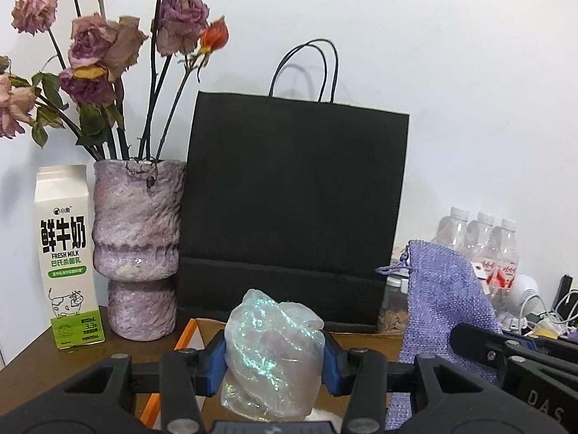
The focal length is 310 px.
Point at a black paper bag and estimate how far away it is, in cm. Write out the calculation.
Location: (292, 188)
Edges: (182, 204), (395, 226)
Span in pixels = sqrt((395 - 182)**2 + (226 - 204)**2) = 214 px
Actual span ~ 25.0 cm
Depth = focal length * actual span / span in pixels = 310 * 25.0 / 214 = 36.2 cm
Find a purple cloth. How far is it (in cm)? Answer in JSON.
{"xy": [445, 296], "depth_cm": 17.3}
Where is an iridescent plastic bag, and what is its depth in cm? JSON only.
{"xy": [274, 343], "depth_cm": 12.3}
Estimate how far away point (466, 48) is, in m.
0.369
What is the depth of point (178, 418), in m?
0.063
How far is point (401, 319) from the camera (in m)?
0.394
